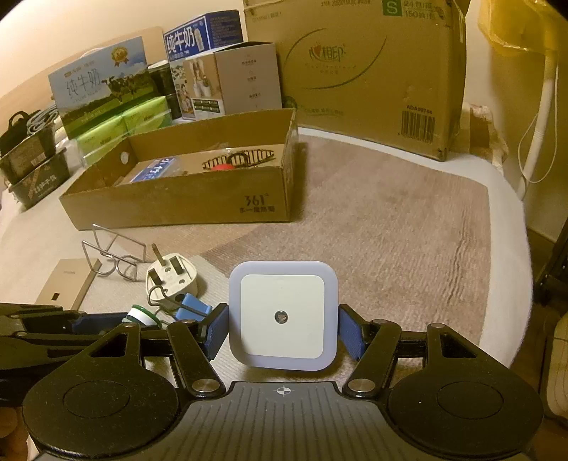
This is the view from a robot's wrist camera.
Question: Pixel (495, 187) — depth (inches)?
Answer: approx. 11 inches

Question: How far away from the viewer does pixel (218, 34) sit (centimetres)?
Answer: approx. 42 centimetres

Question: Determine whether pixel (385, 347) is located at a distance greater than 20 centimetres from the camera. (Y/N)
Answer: N

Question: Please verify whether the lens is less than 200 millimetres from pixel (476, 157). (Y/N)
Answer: N

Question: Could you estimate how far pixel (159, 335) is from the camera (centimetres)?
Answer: approx. 9 centimetres

